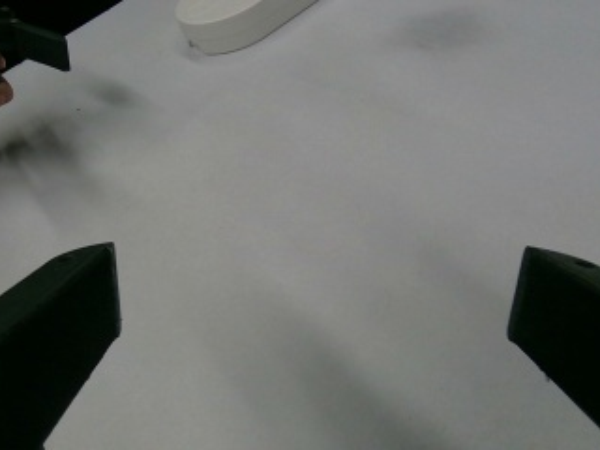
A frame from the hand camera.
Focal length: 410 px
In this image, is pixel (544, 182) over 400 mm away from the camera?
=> No
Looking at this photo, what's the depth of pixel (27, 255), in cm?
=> It's 26.0 cm away.
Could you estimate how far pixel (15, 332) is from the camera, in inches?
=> 2.3 in or so.
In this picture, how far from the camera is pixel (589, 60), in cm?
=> It's roughly 24.0 cm from the lens.
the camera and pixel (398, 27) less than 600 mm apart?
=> Yes
